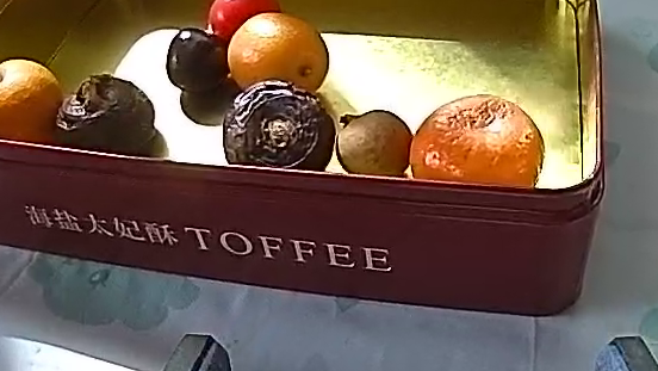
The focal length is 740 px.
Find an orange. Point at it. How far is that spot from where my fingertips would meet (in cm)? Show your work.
Where the fingertips would meet: at (417, 362), depth ~ 12.9 cm
Orange: at (477, 142), depth ~ 21.9 cm
Ahead = object depth - fingertip depth = 21.9 - 12.9 = 9.0 cm
Right of the fingertips ~ 1.9 cm
Down from the fingertips ~ -4.2 cm
Straight-line distance = sqrt(ahead**2 + right**2 + down**2) = sqrt(9.0**2 + 1.9**2 + (-4.2)**2) = 10.1 cm
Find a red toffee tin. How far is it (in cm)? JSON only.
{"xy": [295, 240], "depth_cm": 20.2}
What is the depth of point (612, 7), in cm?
32.6
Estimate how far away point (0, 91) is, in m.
0.244
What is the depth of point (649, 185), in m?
0.246
